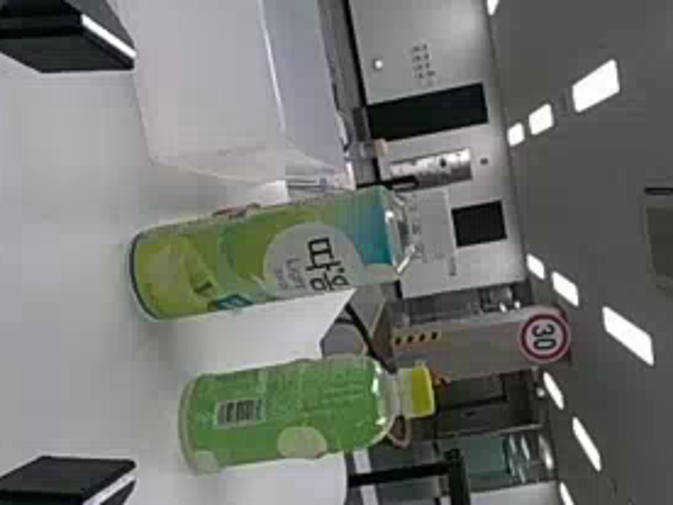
Is the spot at pixel <3, 218> or is the round sign at <542, 337> the farther one from the camera?
a) the round sign at <542, 337>
b) the spot at pixel <3, 218>
a)

For this image, determine the depth of the yellow-capped green bottle at <286, 413>.
a) 0.80 m
b) 0.35 m
c) 0.53 m
b)

From where this photo was taken, how far away is the spot at pixel <557, 42>?
a) 2.78 m
b) 1.27 m
c) 0.58 m
d) 6.05 m
d)

I'd like to know the distance between the round sign at <542, 337> and the spot at pixel <523, 152>.
a) 1.25 m
b) 5.40 m
c) 11.19 m
d) 2.60 m
b)

From where this photo was taken, how far away is the spot at pixel <625, 330>?
a) 7.79 m
b) 5.15 m
b)

am i right that the spot at pixel <196, 40> is further from camera than the spot at pixel <523, 152>
a) No
b) Yes
a)

Find the distance between the spot at pixel <652, 96> and the camera.
a) 0.74 m
b) 2.18 m
c) 1.27 m
d) 3.75 m
d)

